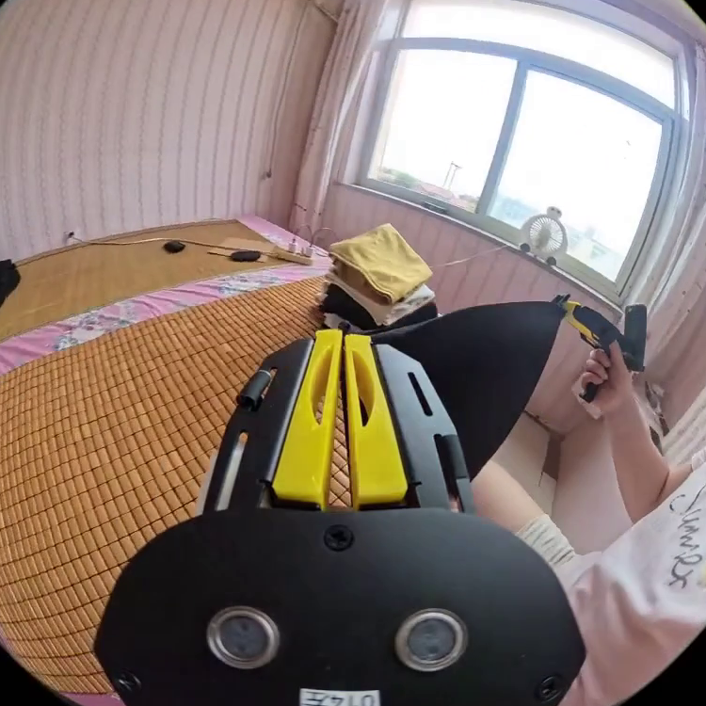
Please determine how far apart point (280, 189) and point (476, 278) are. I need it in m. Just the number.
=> 1.62
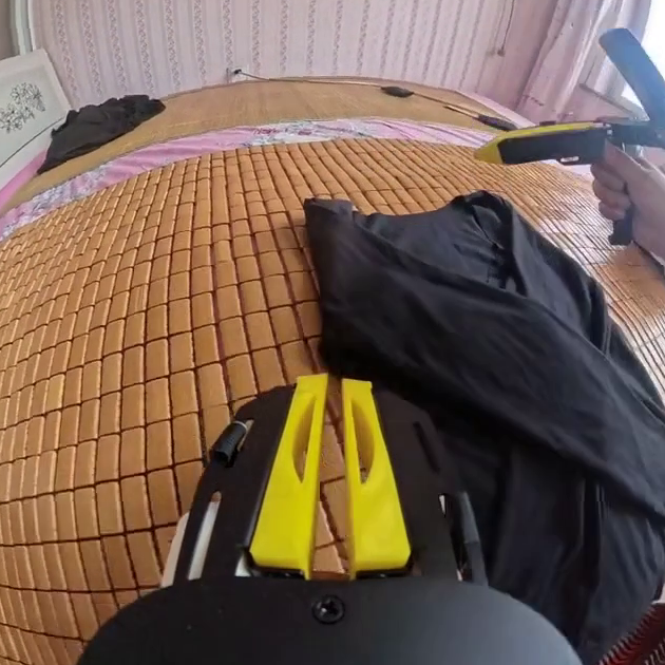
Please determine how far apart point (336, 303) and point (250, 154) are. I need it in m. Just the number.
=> 0.41
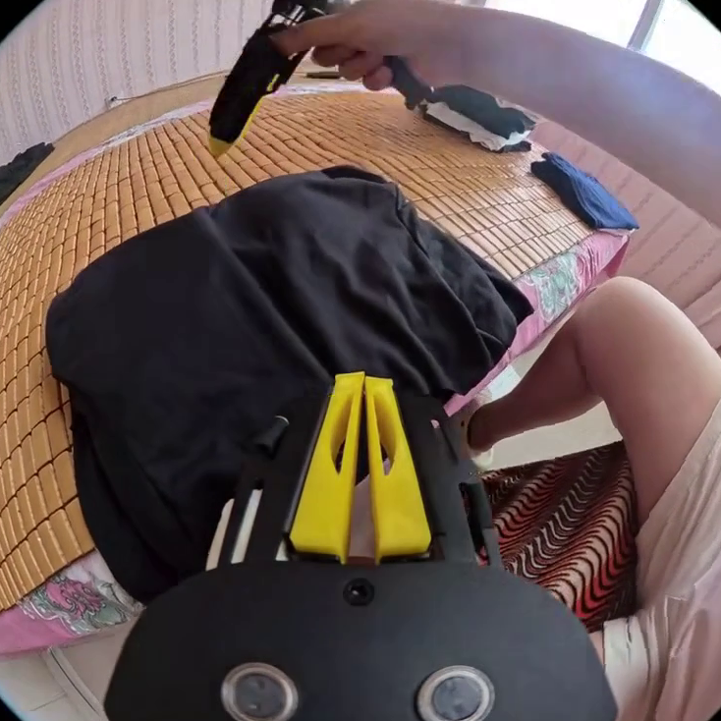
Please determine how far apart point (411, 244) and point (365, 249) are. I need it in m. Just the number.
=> 0.05
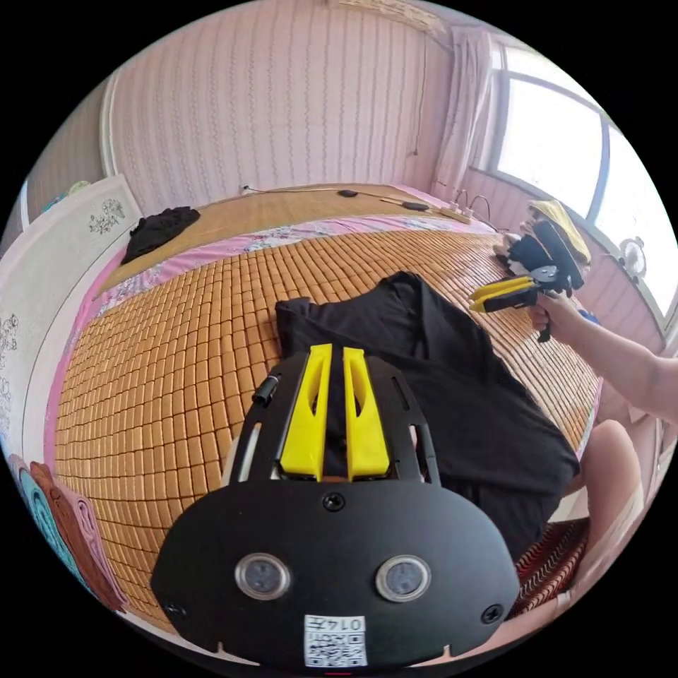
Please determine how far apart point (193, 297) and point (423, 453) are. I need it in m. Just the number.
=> 0.51
